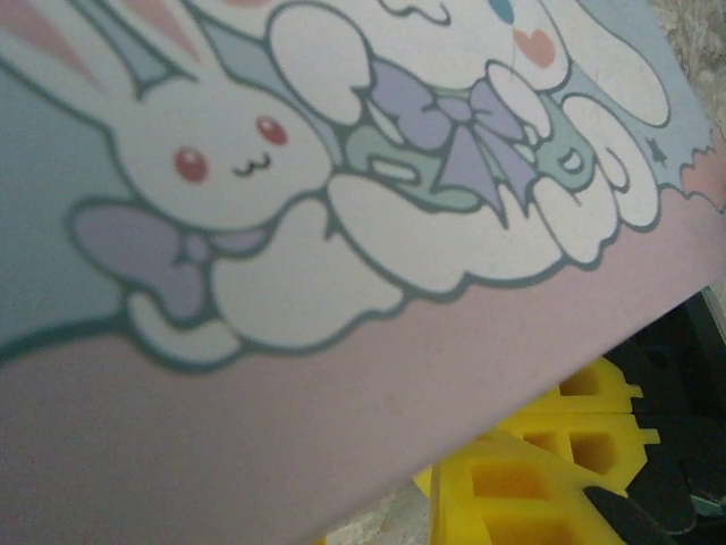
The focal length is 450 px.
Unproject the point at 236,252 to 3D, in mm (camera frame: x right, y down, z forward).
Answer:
(-12, -2, 45)

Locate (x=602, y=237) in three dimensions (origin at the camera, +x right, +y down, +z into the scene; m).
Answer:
(0.037, -0.005, 0.067)

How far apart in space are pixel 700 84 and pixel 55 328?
0.494 m

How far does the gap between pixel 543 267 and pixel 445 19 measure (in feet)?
0.121

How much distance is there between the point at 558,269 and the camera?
0.204 ft

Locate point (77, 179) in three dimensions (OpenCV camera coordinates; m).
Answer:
(-0.026, -0.008, 0.040)

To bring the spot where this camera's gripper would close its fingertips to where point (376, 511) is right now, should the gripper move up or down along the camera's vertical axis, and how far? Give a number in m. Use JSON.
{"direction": "down", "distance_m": 0.052}

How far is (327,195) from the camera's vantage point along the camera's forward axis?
0.163 feet

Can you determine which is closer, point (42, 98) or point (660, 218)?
point (42, 98)

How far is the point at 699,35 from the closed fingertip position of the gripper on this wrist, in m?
0.478

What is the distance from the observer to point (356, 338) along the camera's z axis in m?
0.049

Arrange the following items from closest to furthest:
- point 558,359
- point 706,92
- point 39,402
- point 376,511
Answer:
point 39,402
point 558,359
point 376,511
point 706,92

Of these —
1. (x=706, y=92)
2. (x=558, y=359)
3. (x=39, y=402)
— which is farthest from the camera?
(x=706, y=92)

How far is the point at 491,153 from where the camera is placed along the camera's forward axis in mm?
61

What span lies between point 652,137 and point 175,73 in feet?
0.253

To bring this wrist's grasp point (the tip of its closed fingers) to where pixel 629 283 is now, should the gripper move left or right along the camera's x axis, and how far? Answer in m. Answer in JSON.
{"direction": "right", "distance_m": 0.040}

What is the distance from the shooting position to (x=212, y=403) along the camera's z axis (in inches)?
1.63

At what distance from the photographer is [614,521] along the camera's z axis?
0.055 m

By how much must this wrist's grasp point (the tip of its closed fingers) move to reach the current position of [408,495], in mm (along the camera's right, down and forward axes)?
(16, 50, 75)

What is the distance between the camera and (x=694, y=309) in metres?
0.110

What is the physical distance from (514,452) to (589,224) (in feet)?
0.125

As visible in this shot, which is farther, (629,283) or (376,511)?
(376,511)

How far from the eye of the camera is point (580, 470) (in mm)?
67

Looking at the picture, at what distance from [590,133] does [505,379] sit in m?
0.043

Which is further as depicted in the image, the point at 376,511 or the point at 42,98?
the point at 376,511

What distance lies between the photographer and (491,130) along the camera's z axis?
0.202 ft
